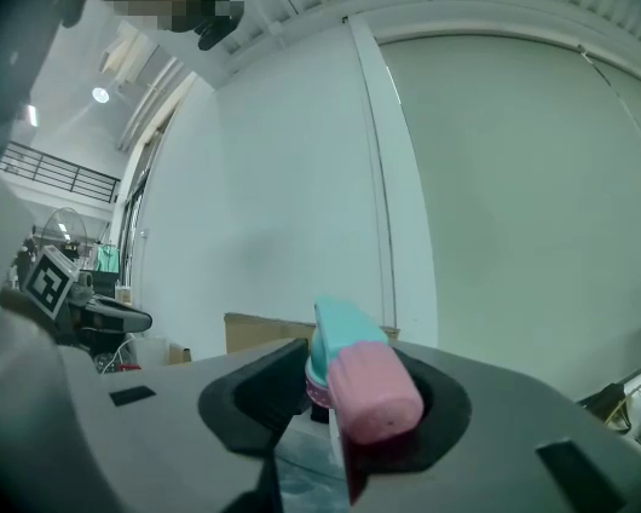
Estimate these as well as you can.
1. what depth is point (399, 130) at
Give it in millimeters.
437 millimeters
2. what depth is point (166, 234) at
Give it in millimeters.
1066 millimeters
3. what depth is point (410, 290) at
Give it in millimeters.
389 millimeters
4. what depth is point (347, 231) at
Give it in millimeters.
500 millimeters
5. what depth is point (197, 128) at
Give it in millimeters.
1120 millimeters
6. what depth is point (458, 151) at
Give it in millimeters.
497 millimeters
